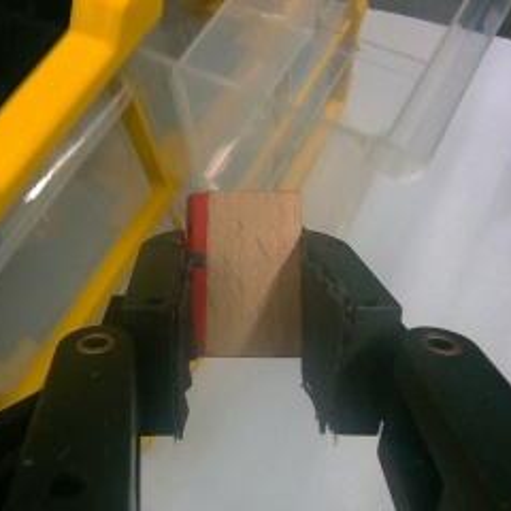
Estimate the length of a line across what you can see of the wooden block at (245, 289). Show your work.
Physical size ~ 3.1 cm
Edges: (245, 192), (245, 356)
Apparent size = 356 - 192 = 164 px
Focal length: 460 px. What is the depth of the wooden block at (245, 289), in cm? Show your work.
Depth = focal length * physical size / apparent size = 460 * 3.1 / 164 = 8.7 cm
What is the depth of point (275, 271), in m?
0.087
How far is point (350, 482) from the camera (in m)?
0.347
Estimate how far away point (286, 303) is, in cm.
8.8
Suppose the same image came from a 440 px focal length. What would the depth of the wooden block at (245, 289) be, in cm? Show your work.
Depth = focal length * physical size / apparent size = 440 * 3.1 / 164 = 8.3 cm
